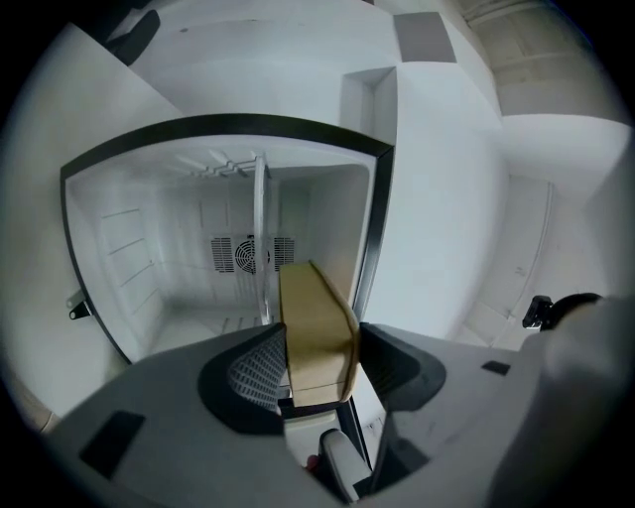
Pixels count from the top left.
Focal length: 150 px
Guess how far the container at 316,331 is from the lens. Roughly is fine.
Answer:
approx. 8 cm
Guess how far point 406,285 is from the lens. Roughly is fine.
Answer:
approx. 63 cm
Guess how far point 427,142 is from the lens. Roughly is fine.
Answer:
approx. 41 cm
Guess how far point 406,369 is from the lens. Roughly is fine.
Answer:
approx. 5 cm
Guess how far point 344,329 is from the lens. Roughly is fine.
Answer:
approx. 8 cm
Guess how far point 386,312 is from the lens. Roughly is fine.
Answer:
approx. 65 cm
